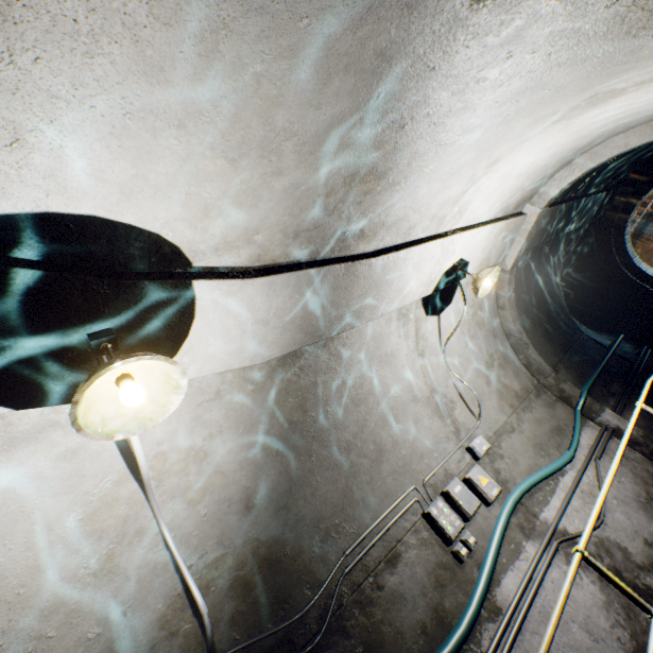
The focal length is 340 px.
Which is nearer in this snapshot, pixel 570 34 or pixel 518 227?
pixel 570 34

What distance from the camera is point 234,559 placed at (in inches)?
110

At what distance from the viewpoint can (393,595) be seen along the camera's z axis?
325 cm

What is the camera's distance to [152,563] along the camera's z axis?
2413 millimetres

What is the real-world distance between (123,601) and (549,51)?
3.92 metres

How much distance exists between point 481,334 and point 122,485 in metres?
5.48

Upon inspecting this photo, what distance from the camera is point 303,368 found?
3427 mm

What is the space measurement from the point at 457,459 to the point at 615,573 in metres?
1.97

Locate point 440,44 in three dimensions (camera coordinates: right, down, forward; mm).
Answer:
(443, -1099, 1313)

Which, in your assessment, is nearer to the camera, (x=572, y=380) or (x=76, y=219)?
(x=76, y=219)

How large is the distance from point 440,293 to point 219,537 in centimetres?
396

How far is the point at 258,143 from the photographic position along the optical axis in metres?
1.58

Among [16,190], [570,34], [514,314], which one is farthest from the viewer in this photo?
[514,314]

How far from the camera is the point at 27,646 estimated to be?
6.20 feet

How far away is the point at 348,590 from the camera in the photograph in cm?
316

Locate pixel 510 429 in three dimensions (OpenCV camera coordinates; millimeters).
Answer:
(2816, 1574, 5160)

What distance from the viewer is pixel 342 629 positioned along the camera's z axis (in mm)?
2941

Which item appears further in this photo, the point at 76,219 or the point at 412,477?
the point at 412,477

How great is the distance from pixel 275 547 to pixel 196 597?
91cm

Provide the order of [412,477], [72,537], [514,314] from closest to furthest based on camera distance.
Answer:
[72,537], [412,477], [514,314]

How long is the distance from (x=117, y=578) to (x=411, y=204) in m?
3.58

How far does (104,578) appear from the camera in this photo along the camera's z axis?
222 centimetres

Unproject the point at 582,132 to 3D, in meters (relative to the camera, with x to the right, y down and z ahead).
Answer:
(2.66, -2.02, 3.48)
